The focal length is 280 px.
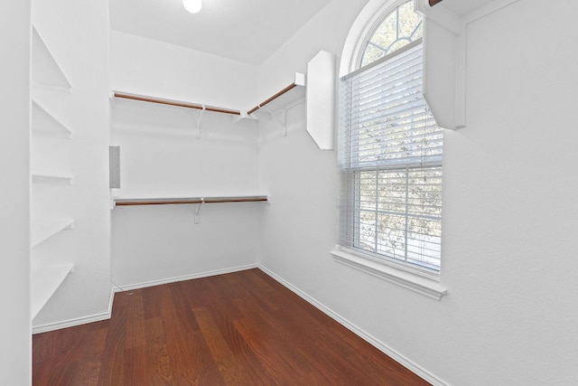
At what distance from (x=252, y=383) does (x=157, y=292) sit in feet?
5.30

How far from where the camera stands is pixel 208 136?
3.13 meters

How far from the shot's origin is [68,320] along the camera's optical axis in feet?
6.82

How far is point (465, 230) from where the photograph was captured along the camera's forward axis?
1.34 m

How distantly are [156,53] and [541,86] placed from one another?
10.0 ft

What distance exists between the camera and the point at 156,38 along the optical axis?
2.77 meters

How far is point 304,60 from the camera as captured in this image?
254 centimetres

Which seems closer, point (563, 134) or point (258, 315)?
point (563, 134)

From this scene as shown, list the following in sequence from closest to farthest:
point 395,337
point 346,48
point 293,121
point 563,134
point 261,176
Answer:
1. point 563,134
2. point 395,337
3. point 346,48
4. point 293,121
5. point 261,176

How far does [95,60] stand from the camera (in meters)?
2.13

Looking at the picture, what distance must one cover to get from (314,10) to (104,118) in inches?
75.1

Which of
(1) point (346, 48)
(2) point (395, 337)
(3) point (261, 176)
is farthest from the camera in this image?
(3) point (261, 176)

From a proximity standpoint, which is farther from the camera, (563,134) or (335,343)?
(335,343)

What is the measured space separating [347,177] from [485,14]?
1197mm

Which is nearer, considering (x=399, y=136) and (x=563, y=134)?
(x=563, y=134)

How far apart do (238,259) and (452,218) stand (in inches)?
99.2

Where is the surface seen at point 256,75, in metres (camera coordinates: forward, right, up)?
(3.41, -0.40, 1.44)

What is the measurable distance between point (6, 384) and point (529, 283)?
182 cm

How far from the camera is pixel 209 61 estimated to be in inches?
122

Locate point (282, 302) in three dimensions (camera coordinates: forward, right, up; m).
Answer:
(2.48, -0.06, -0.97)

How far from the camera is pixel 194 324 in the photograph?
6.91 feet

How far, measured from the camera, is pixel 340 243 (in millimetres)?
2164

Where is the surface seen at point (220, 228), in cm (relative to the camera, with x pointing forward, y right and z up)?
(323, -79, -41)
